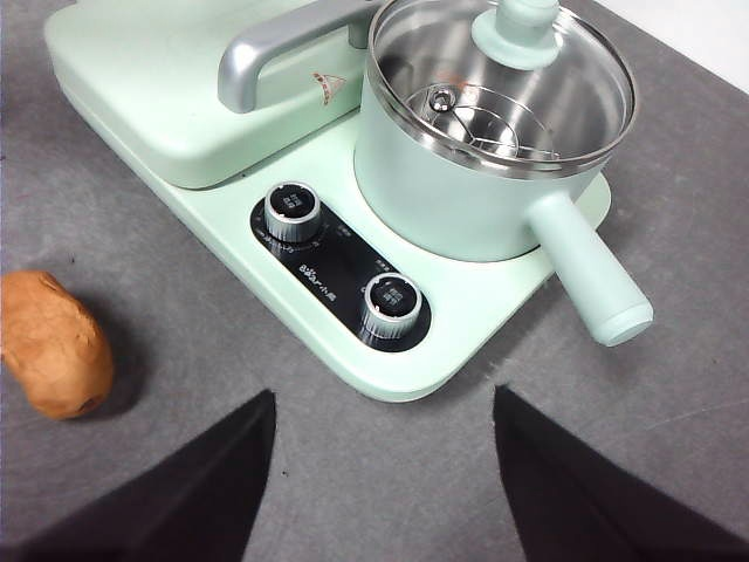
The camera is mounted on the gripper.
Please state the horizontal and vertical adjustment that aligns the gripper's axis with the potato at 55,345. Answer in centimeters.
left 17.3, down 6.1
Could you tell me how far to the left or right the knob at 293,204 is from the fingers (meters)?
left 0.055
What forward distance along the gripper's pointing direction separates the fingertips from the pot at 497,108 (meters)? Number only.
0.287
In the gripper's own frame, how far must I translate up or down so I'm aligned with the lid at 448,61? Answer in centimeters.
up 8.0
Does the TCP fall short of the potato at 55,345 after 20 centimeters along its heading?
no
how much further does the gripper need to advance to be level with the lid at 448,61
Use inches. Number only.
11.3
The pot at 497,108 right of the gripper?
yes
